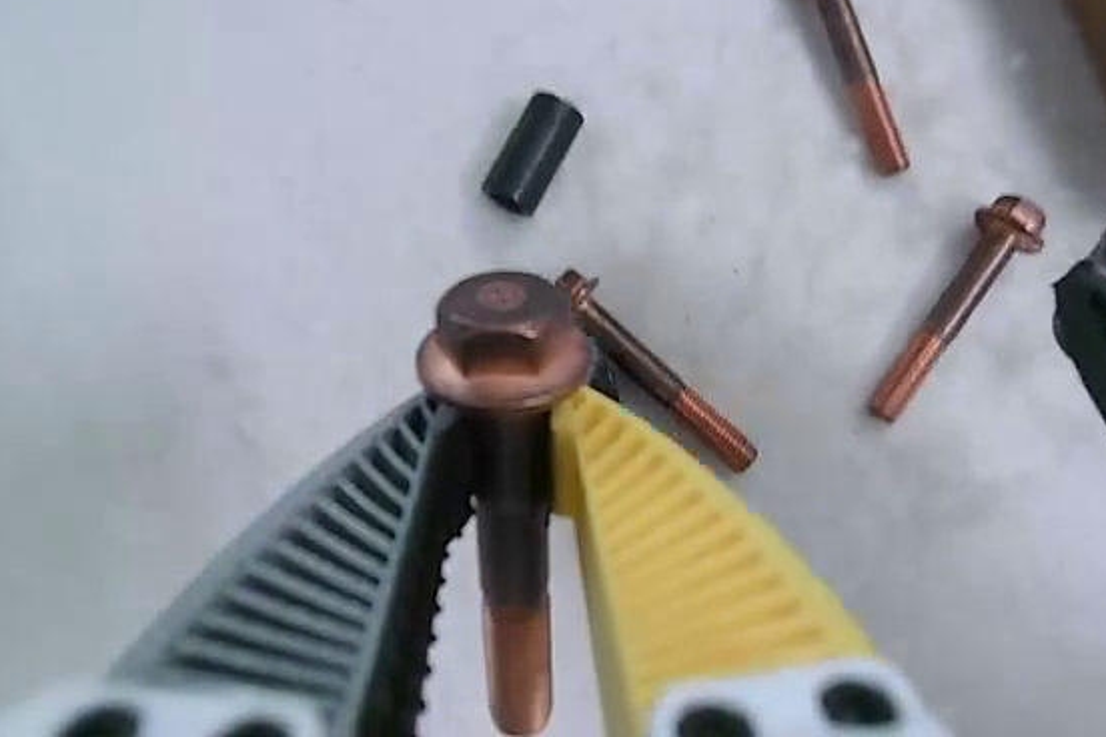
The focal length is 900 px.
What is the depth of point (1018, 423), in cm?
25.4
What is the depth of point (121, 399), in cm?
28.1
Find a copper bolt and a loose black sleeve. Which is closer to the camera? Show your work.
Copper bolt: pixel (497, 519), depth ~ 12.4 cm
Loose black sleeve: pixel (531, 149), depth ~ 27.5 cm
Depths: 12.4 < 27.5
Closer to the camera: copper bolt
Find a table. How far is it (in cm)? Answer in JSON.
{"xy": [716, 77], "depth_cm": 29.0}
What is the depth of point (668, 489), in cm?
10.5
